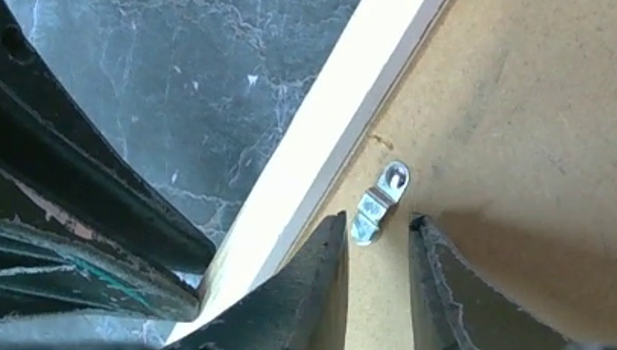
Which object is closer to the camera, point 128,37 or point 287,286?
point 287,286

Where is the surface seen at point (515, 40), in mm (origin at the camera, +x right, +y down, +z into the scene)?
(45, -29, 136)

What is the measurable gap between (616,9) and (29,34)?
0.802 ft

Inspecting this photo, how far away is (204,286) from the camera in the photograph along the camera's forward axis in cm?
19.1

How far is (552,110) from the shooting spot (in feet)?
0.430

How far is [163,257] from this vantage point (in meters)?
0.190

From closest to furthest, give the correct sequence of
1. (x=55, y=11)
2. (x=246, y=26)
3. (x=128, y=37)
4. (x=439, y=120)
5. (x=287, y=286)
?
(x=287, y=286) → (x=439, y=120) → (x=246, y=26) → (x=128, y=37) → (x=55, y=11)

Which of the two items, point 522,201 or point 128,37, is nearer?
point 522,201

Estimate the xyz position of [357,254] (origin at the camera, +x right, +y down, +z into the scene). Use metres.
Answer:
(0.013, 0.020, 0.164)

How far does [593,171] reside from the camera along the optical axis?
126 mm

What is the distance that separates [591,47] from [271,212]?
0.089 metres

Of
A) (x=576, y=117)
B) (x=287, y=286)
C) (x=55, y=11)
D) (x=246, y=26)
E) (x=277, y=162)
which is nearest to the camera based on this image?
(x=287, y=286)

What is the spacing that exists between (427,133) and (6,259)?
4.26 inches

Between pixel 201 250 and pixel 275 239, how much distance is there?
0.028m

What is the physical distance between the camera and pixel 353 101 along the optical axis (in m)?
0.157

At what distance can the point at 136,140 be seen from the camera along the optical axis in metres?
0.243

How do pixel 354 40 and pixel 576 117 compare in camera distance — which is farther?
pixel 354 40

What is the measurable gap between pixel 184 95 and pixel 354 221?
90 mm

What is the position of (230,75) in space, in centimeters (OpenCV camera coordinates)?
(-2.4, -3.2, 21.1)

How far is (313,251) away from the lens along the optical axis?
11.7 cm

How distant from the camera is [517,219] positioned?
0.137 m

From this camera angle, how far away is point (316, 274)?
105 millimetres

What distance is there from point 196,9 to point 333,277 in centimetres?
13.8
